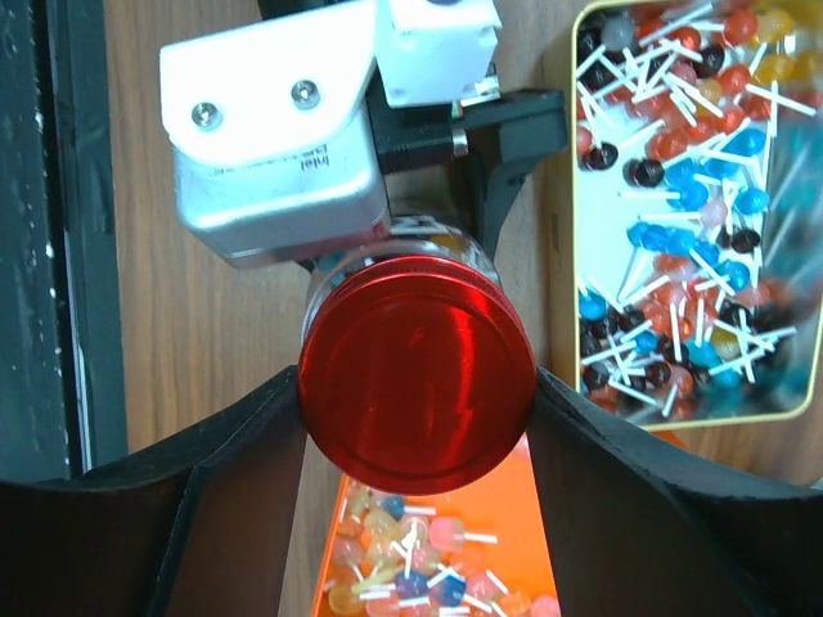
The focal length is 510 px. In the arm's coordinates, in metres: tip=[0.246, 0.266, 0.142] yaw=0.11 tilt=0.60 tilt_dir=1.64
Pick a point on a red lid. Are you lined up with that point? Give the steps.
Red lid: pixel (418, 375)
Going straight down, the gripper lands at: (417, 377)
Offset right in the image ≈ 0.000 m
Offset up in the image ≈ 0.011 m
Image right, in the arm's axes = (cos(yaw), sin(yaw)) = (cos(0.11), sin(0.11)) = (0.994, 0.110)
Image up, in the arm's axes = (-sin(yaw), cos(yaw)) = (-0.110, 0.994)
Move = offset right × image right + offset up × image up = 0.000 × (0.994, 0.110) + 0.011 × (-0.110, 0.994) = (-0.001, 0.011) m
Goal = tip + move = (0.246, 0.266) + (-0.001, 0.011) = (0.245, 0.277) m
Distance to move = √((-0.001)² + 0.011²) = 0.011 m
Lined up (within 0.02 m)? 0.011 < 0.02, so yes
